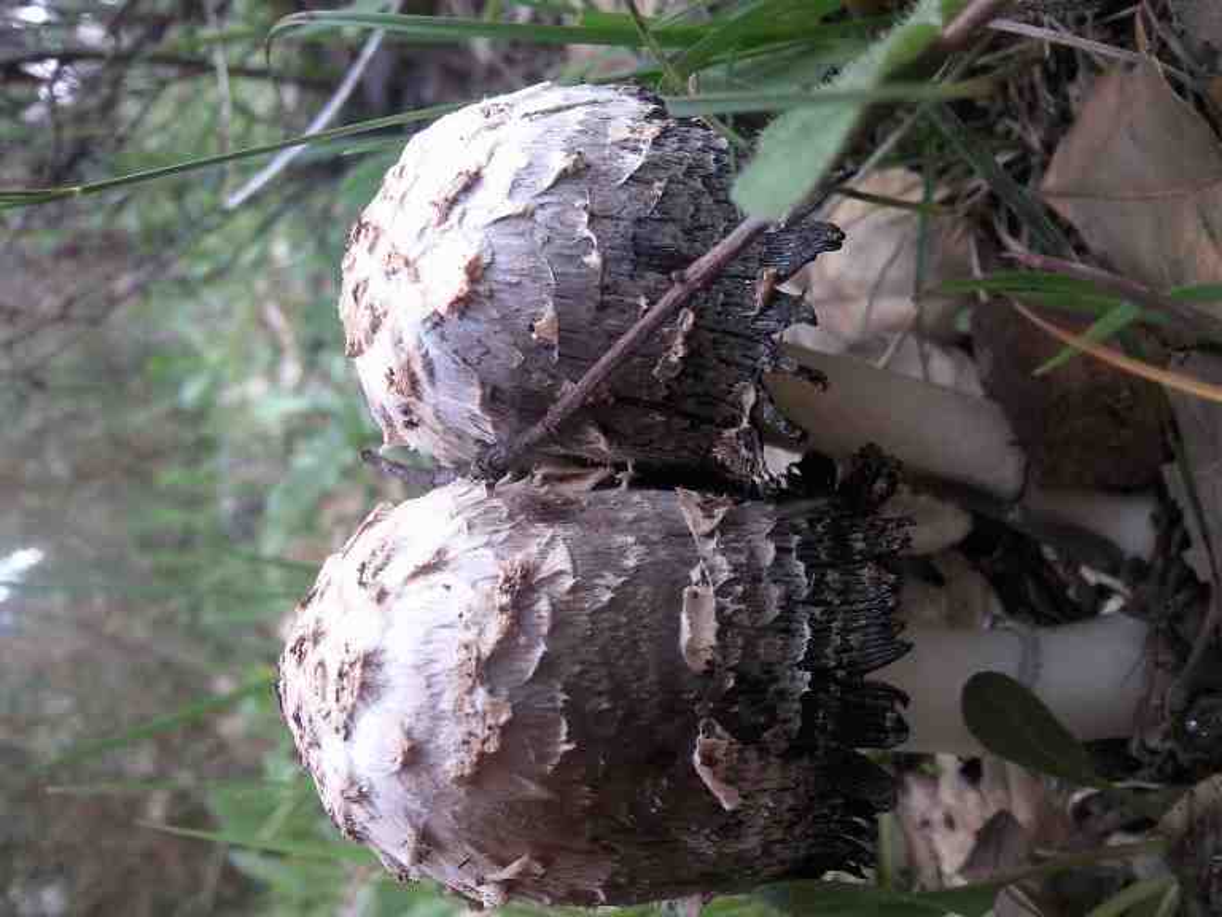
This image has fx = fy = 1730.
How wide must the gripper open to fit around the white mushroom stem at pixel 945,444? I'd say 14 mm.
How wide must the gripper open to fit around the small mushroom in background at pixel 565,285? I'd say 52 mm.
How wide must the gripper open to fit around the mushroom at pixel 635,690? I'd say 55 mm.
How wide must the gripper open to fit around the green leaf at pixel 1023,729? I'd say 10 mm.
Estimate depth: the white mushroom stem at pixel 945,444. The depth is 278 mm.
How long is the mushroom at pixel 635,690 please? Roughly 115 mm at its longest.
